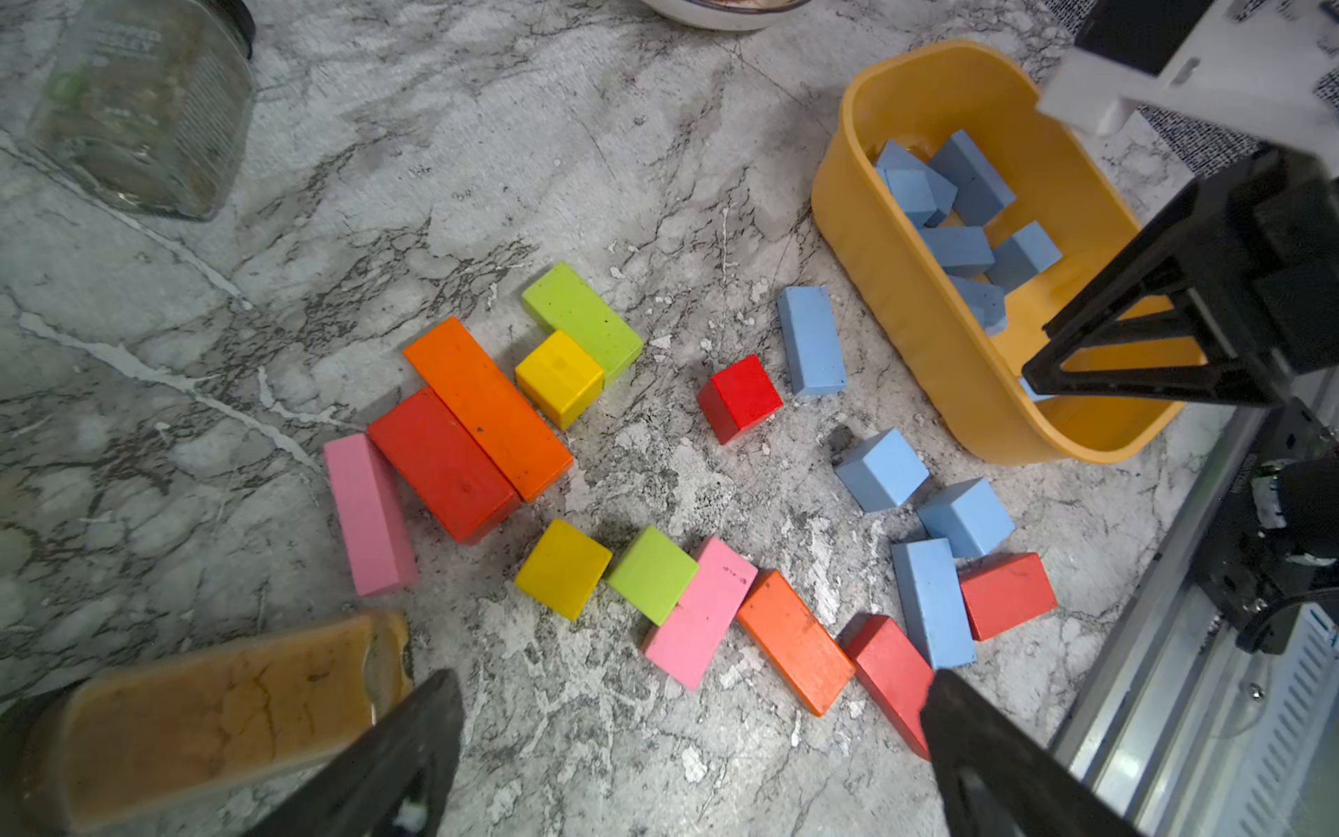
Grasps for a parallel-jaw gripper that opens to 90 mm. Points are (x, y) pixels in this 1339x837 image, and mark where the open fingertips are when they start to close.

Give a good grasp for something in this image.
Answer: [[357, 417], [519, 543]]

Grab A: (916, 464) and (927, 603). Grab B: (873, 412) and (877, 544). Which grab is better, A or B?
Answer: B

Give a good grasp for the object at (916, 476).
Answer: [[842, 428], [902, 518]]

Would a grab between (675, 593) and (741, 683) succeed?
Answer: No

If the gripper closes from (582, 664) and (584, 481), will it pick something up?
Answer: Yes

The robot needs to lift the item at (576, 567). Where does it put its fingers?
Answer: [[504, 589], [699, 553]]

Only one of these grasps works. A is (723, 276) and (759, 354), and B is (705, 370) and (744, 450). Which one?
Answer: B

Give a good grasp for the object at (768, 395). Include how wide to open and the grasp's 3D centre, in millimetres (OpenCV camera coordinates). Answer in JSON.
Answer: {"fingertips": [[712, 357], [756, 455]], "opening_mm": 55, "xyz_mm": [27, -10, 251]}

